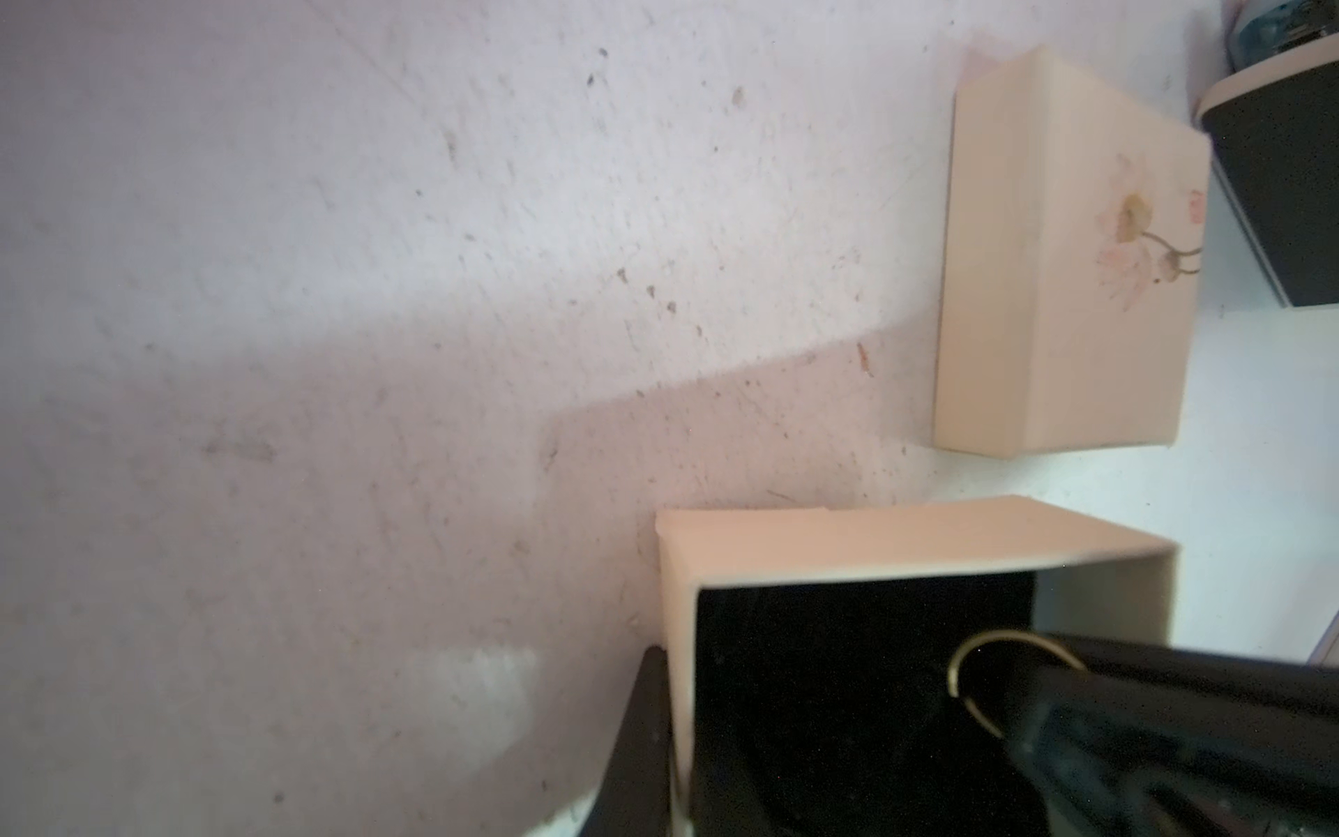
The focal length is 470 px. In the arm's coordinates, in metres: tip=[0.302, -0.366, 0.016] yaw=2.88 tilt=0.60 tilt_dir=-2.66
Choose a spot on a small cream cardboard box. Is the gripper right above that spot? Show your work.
Small cream cardboard box: at (1081, 176)
Going straight down, the gripper lands at: (665, 669)
Error right in the image: about 0.097 m
Error up in the image: about 0.101 m
Image right, in the arm's axes = (cos(yaw), sin(yaw)) = (cos(2.88), sin(2.88)) = (-0.966, 0.259)
Image up, in the arm's axes = (-sin(yaw), cos(yaw)) = (-0.259, -0.966)
Move = error right * image right + error up * image up = 0.097 * (-0.966, 0.259) + 0.101 * (-0.259, -0.966) = (-0.120, -0.072) m
Goal = tip + move = (0.302, -0.366) + (-0.120, -0.072) = (0.182, -0.438) m
Length of the move = sqrt((-0.120)^2 + (-0.072)^2) = 0.140 m
Lined up (within 0.02 m)? 0.140 >= 0.02, so no
